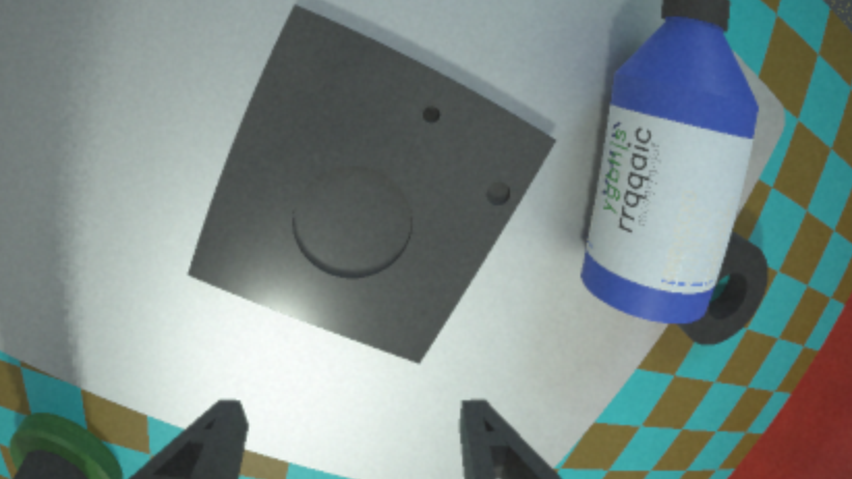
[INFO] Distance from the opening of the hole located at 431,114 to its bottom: 0.7 cm
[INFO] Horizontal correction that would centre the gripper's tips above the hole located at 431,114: 4.9 cm
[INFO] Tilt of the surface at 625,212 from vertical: 22 deg
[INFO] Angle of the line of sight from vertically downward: 24 deg
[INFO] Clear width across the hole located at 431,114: 0.7 cm
